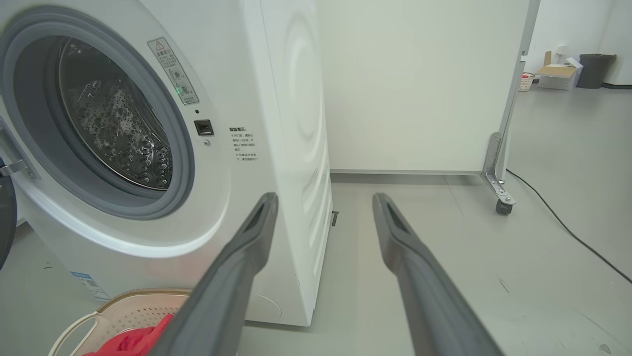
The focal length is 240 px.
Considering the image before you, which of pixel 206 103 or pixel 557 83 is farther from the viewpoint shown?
pixel 557 83

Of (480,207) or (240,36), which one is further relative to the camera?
(480,207)

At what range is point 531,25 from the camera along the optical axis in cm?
65.2

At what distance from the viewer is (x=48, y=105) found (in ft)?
1.31

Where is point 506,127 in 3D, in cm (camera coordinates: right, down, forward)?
(67.5, -24.3, 81.7)

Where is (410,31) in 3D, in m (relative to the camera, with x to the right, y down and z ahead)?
(0.300, -0.510, 0.731)

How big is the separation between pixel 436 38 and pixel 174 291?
985 mm

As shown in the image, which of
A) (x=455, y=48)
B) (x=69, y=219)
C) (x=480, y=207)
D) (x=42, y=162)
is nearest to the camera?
(x=42, y=162)

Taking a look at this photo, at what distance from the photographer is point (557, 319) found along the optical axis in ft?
1.65

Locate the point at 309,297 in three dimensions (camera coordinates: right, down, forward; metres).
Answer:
(-0.008, 0.218, 0.525)

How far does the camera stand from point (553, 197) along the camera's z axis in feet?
2.82

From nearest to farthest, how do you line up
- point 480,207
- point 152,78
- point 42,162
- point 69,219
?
1. point 152,78
2. point 42,162
3. point 69,219
4. point 480,207

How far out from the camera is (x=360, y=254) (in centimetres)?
73.7

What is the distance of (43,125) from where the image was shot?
15.65 inches

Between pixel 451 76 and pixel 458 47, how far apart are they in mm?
84

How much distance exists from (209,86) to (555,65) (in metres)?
4.00

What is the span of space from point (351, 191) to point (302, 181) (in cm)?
61.5

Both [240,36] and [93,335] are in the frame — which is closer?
[240,36]

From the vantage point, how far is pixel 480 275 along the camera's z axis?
0.62 metres

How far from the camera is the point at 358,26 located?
0.75 m

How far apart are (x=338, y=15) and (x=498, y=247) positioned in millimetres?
859

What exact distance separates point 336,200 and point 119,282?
0.74 metres

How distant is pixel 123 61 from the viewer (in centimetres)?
29.5
